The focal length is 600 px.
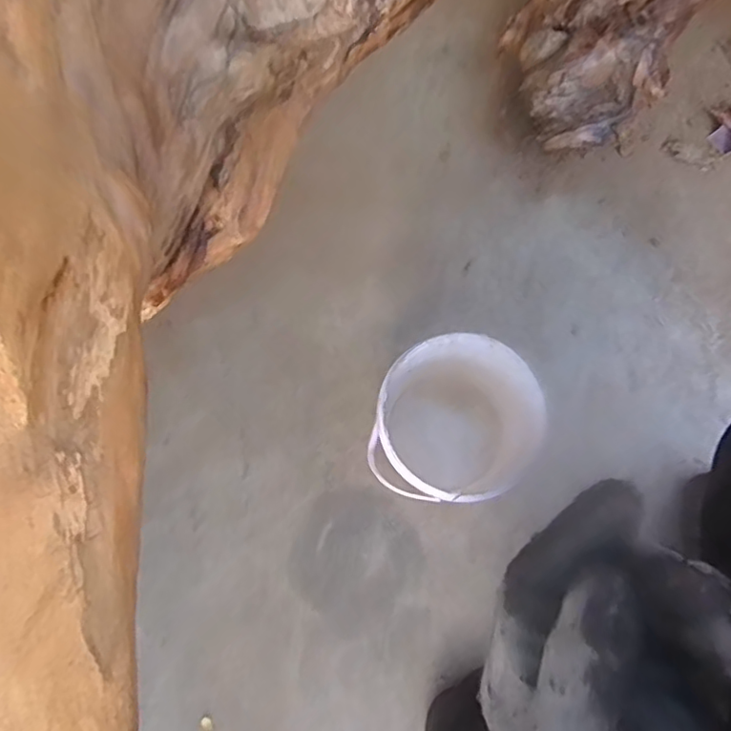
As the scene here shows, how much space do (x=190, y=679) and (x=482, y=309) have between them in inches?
21.01

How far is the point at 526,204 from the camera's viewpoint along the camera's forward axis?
786 millimetres

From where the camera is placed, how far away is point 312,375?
0.72 meters

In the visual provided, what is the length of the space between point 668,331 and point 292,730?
0.64m

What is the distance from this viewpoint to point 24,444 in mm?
121

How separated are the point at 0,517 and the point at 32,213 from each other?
3.06 inches

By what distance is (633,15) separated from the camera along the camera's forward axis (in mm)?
671

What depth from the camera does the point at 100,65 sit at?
26.1 centimetres

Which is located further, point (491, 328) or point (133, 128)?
point (491, 328)

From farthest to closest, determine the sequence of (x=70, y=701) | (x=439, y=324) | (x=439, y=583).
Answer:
1. (x=439, y=324)
2. (x=439, y=583)
3. (x=70, y=701)

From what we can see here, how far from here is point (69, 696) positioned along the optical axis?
102mm

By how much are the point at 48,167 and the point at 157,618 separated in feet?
1.96

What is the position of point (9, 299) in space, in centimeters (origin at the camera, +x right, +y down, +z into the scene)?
(-7.4, -1.4, 12.3)

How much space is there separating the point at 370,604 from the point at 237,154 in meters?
0.49

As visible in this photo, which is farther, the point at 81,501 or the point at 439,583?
the point at 439,583

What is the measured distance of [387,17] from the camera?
49.6cm

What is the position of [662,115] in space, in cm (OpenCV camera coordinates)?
(41.9, -35.2, 83.9)

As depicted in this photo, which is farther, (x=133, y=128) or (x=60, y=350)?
(x=133, y=128)

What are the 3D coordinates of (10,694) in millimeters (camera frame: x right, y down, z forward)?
(-57, 53, 96)

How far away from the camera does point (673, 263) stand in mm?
776

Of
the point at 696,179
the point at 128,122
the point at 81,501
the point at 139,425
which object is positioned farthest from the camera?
the point at 696,179

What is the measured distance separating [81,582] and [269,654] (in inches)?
23.29

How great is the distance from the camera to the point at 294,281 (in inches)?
29.03
